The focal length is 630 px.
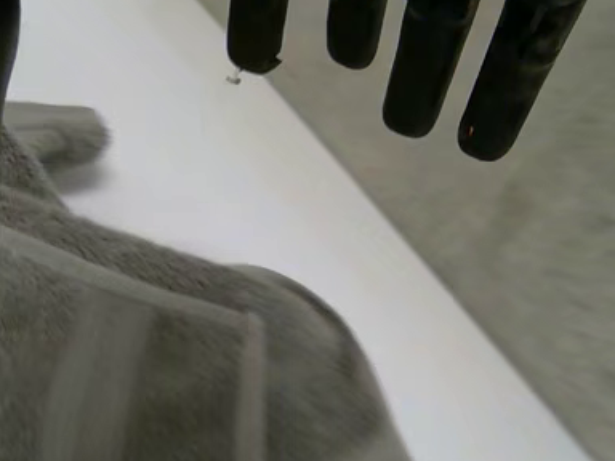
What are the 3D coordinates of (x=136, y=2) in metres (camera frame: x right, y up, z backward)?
(-0.201, 0.269, -0.737)

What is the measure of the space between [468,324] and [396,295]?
0.09 m

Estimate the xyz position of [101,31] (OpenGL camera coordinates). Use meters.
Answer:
(-0.205, 0.198, -0.618)

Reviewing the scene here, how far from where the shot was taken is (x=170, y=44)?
0.70 meters

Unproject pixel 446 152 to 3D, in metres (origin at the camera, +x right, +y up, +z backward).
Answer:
(0.141, 0.079, -0.673)

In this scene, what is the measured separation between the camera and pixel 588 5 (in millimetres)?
599

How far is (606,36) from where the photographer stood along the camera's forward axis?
591 mm

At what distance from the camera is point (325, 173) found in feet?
2.29

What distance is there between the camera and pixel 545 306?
61.3cm

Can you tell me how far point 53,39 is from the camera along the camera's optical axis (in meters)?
0.54

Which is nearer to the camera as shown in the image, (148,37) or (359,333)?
(359,333)

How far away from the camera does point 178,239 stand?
0.46 metres

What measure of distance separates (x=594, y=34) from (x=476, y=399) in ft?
1.12

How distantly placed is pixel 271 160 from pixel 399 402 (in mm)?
279

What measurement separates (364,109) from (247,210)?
0.25 m

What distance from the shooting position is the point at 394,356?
51.3 centimetres

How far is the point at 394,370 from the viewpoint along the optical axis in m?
0.50

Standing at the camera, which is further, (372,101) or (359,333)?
(372,101)

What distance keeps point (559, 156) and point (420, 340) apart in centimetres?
21.8
